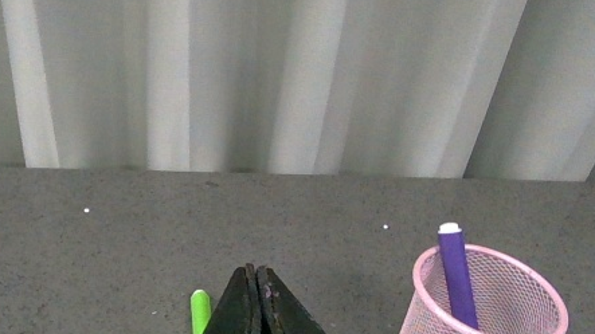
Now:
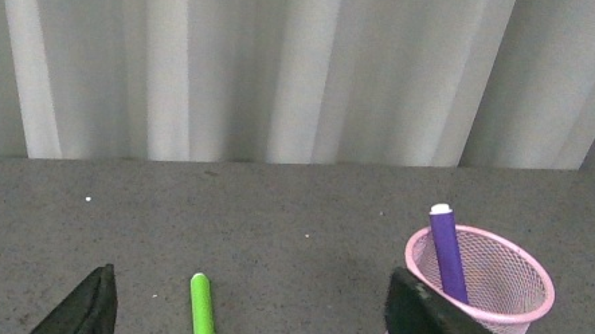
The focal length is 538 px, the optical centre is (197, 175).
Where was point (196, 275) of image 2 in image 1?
[197, 291]
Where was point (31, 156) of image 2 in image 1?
[29, 165]
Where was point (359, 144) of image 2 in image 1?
[362, 154]
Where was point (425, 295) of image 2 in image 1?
on the gripper
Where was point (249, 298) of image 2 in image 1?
hidden
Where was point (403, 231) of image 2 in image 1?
[408, 245]
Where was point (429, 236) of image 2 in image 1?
[437, 256]
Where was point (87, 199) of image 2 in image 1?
[86, 210]
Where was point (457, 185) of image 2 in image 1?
[462, 198]
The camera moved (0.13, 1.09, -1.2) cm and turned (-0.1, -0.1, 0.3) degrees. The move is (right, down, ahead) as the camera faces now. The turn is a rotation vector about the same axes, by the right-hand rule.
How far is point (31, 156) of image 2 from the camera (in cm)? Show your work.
Same point in image 1: (29, 165)
Lens distortion: small
Without the rotation = (29, 165) rotated by (0.1, 0.1, -0.3) degrees = (30, 165)
Shift in y = 165 - 156 = 9 px, too small to triangulate
Depth by eye ≈ 64.8 cm
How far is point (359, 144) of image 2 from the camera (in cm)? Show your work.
Same point in image 1: (362, 154)
Lens distortion: small
Without the rotation = (362, 154) rotated by (0.1, 0.1, -0.3) degrees = (363, 152)
Shift in y = 152 - 144 = 8 px, too small to triangulate
Depth by eye ≈ 68.7 cm
